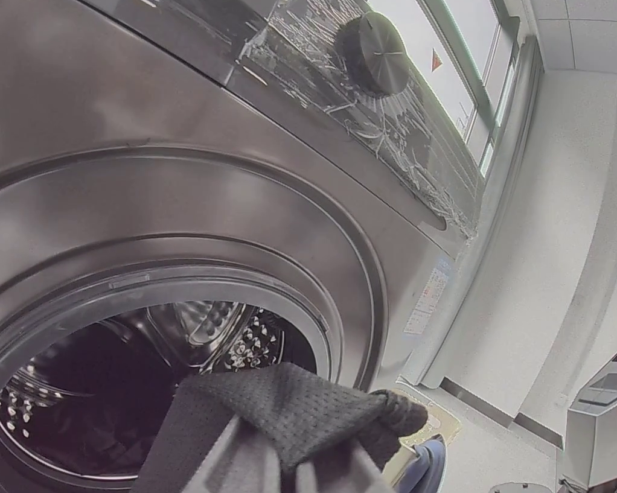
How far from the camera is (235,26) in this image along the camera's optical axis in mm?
129

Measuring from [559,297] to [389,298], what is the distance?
7.303 ft

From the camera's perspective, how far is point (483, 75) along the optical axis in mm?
1930

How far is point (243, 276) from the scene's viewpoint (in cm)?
19.8

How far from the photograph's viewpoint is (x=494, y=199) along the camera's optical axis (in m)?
2.007

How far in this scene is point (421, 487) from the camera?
0.545m

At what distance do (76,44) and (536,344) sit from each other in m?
2.518

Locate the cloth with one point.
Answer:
(293, 403)

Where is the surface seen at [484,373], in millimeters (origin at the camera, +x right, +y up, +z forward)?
(1234, -901, 2001)

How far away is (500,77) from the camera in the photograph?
201.4 cm

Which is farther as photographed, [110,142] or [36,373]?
[36,373]

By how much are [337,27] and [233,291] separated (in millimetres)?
179

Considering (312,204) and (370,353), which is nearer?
(312,204)

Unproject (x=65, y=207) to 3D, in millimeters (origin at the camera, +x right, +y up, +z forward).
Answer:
(-114, 16, 122)

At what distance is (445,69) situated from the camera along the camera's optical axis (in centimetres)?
157.1

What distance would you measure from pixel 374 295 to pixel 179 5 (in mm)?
275

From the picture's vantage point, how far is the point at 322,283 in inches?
10.07
